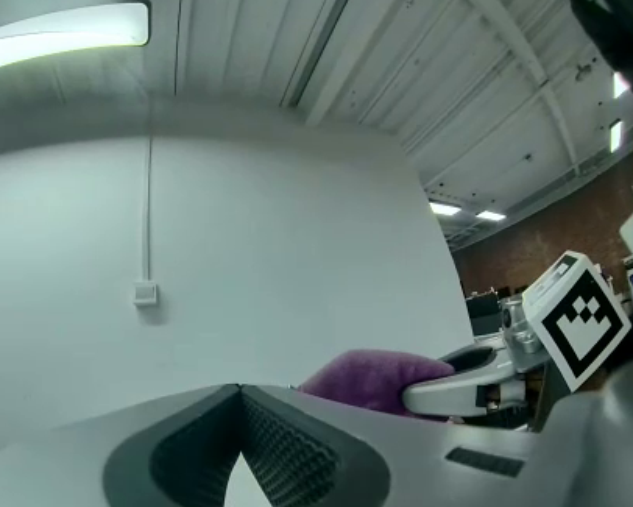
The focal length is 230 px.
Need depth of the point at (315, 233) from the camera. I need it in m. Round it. 1.20
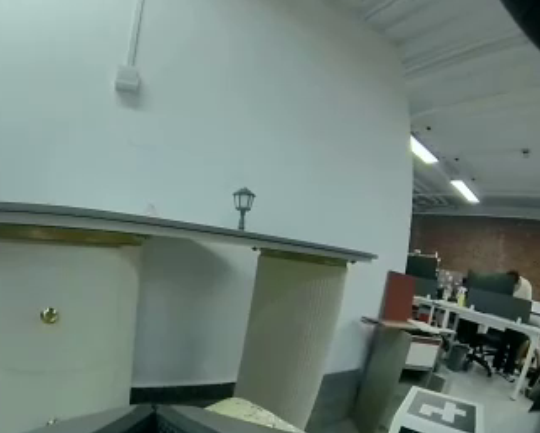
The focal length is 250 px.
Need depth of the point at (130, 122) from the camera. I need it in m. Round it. 0.85
